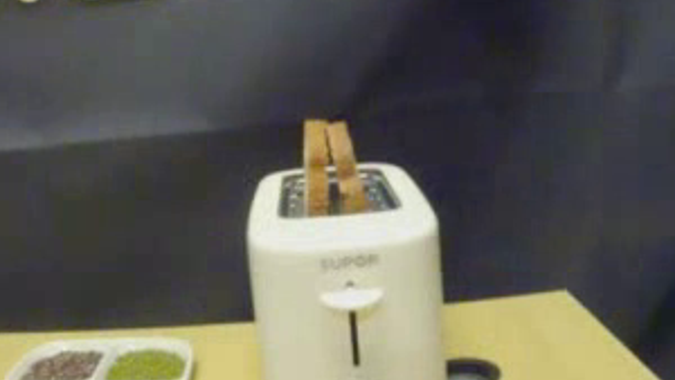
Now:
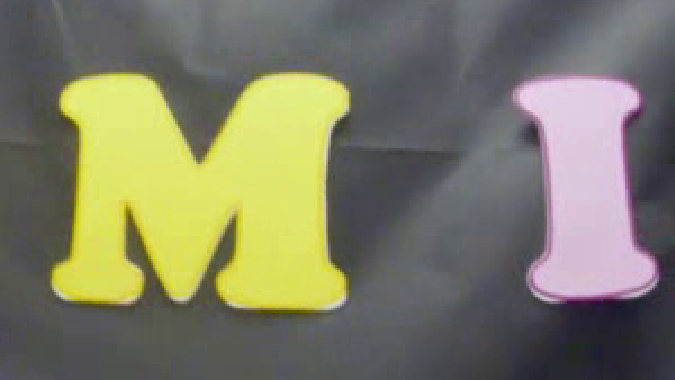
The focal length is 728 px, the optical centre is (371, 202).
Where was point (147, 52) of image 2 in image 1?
out of view
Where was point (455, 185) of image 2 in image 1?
out of view
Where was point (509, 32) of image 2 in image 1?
out of view
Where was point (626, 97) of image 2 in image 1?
out of view
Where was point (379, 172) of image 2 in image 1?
out of view
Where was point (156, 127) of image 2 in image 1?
out of view
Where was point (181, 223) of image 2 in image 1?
out of view
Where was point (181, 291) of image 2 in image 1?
out of view
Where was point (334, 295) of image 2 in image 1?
out of view
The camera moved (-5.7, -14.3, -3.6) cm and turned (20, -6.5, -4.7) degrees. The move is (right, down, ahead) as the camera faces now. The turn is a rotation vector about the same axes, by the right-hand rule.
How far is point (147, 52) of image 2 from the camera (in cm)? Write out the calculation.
Match in image 1: out of view, so can't triangulate
Depth: about 86.9 cm
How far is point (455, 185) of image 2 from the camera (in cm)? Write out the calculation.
Match in image 1: out of view, so can't triangulate
Depth: about 86.6 cm
